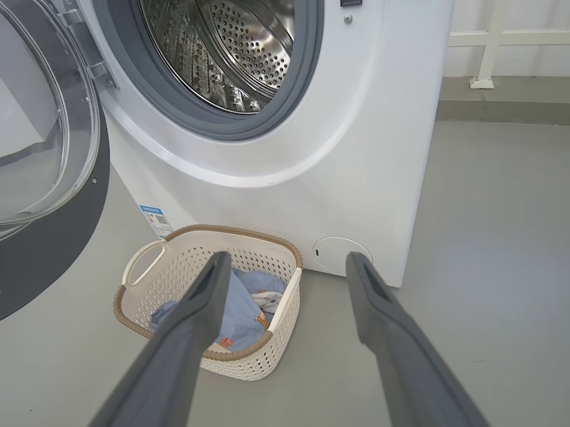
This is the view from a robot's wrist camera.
If you stretched a string from the spot at (x=374, y=214) straight to the spot at (x=53, y=134), how long would it be? 46.6 cm
If you stretched a string from the spot at (x=481, y=276) straight to the spot at (x=194, y=213), how long would it be? 54.1 cm
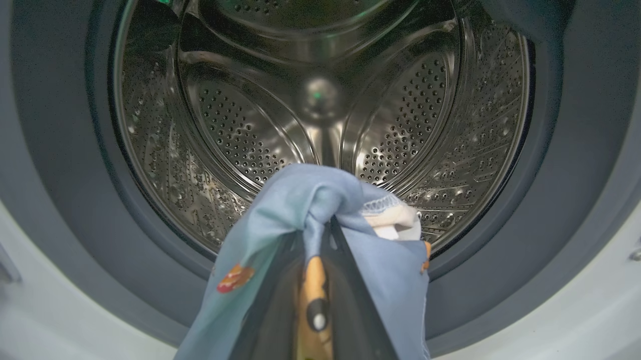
If you stretched a string from the spot at (x=449, y=320) straight to the spot at (x=175, y=309), how long would it be? 20.3 cm
If you stretched a string from the spot at (x=130, y=301) straight to the spot at (x=409, y=173), how long would it be? 38.8 cm
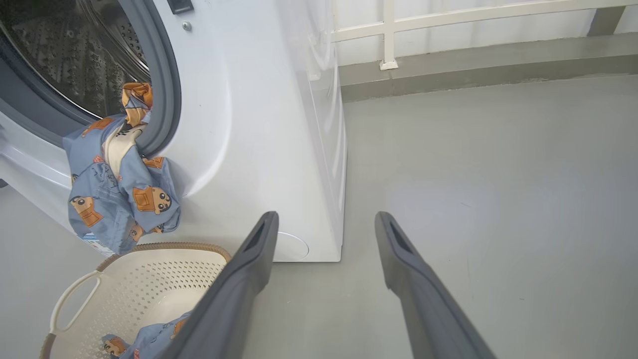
If you stretched a string from the spot at (x=100, y=227) straight to the spot at (x=92, y=89), how long would it be? 33.3 cm
If you stretched a string from the spot at (x=261, y=246) straight to the spot at (x=428, y=64), how long would it be? 105.9 cm
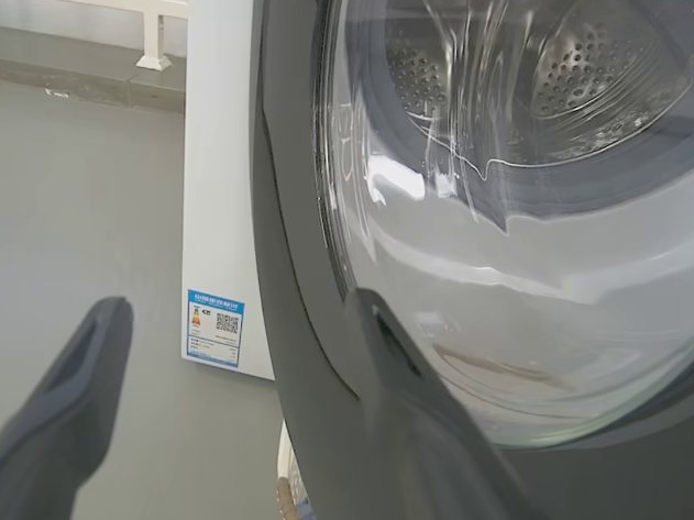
If you stretched a string from the spot at (x=150, y=52) straight to the spot at (x=169, y=395), how long would it be? 89.0 cm
If you stretched a string from the spot at (x=107, y=239) straight to the spot at (x=97, y=157), how long would it be? 27.6 cm
